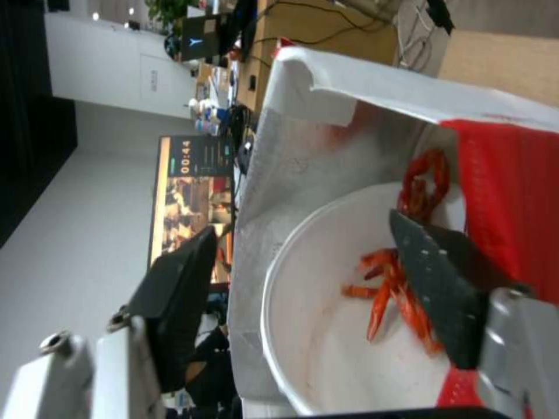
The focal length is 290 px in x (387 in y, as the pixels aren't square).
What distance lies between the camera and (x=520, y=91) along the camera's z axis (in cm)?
33.6

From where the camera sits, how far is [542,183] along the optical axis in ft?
0.473

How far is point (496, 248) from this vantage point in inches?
5.61

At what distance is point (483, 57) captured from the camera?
1.248 ft

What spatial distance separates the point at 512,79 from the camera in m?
0.344

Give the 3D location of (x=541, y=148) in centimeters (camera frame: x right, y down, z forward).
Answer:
(13.0, -2.4, 14.0)

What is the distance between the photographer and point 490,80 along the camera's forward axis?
1.209 feet

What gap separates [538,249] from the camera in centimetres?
14.9

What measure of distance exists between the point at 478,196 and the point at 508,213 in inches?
0.63

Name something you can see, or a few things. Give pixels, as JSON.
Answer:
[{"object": "shrimp", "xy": [395, 297]}, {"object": "container", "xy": [326, 326]}]

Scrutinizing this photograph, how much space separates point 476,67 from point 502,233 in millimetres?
335

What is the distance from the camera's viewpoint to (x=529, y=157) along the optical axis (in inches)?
5.45

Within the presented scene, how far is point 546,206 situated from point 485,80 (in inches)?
11.57

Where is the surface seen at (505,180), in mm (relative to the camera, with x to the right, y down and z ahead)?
(108, -11, 136)
